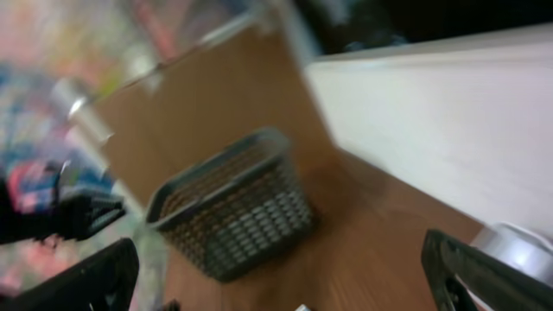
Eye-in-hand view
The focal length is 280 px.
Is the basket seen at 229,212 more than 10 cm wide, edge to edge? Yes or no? yes
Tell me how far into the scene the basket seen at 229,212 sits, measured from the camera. 69.2 cm, roughly.
